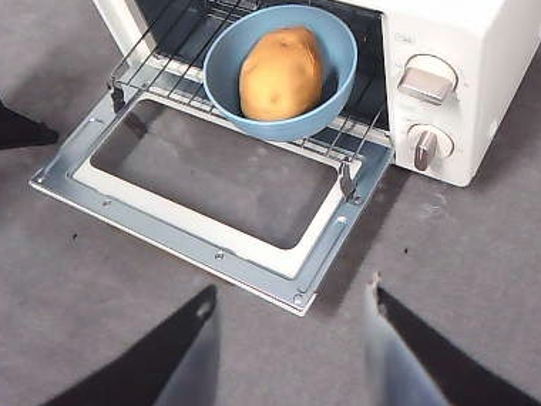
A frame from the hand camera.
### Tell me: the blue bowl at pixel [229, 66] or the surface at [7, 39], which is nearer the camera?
the blue bowl at pixel [229, 66]

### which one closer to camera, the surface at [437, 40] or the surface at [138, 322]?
the surface at [437, 40]

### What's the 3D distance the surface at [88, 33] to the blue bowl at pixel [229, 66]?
31.1cm

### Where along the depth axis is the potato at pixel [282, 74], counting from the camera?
47.0cm

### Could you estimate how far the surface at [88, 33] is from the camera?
75.0cm

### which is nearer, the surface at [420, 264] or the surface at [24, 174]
the surface at [420, 264]

